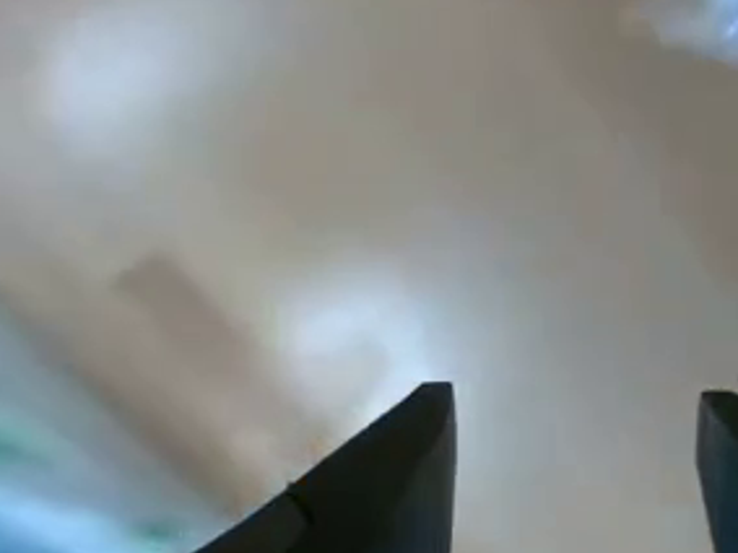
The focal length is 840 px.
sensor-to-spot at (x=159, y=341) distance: 22.1 centimeters
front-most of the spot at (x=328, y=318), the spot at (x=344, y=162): the spot at (x=344, y=162)
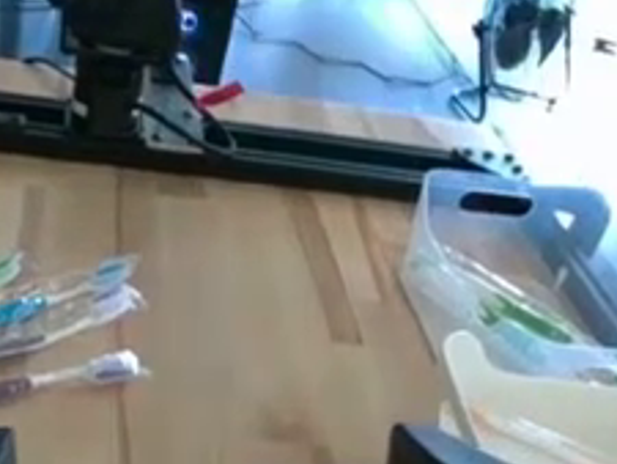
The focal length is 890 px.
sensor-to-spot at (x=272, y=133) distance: 81.2 centimeters
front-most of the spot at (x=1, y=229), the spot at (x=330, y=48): the spot at (x=1, y=229)
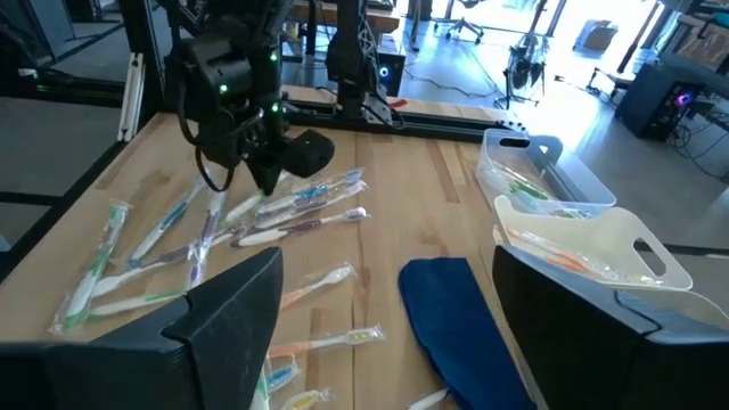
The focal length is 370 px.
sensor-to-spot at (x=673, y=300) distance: 38.3 centimeters
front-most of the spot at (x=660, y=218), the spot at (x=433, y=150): the spot at (x=433, y=150)
